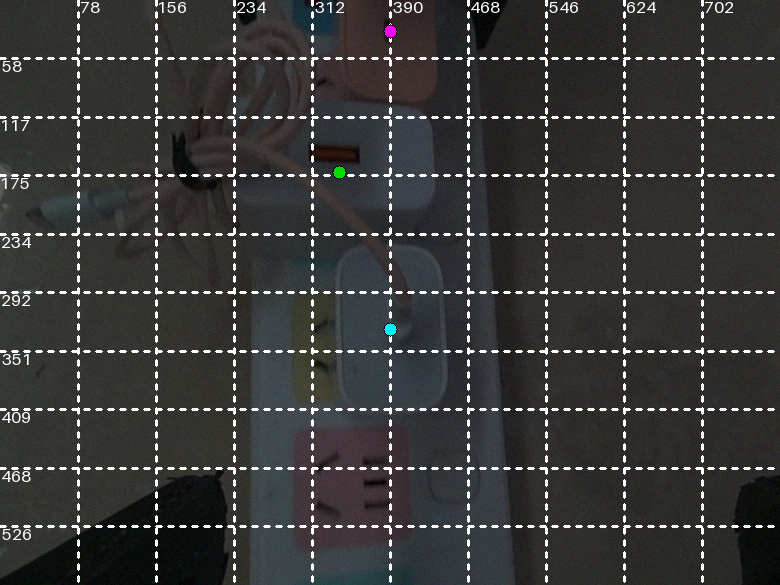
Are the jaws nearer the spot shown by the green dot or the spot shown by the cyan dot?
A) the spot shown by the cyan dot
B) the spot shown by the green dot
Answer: A)
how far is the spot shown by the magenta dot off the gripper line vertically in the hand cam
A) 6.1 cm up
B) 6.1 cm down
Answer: A)
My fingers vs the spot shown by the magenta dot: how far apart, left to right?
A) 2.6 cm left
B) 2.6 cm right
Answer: A)
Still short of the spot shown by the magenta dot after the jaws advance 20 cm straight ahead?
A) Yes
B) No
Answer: B)
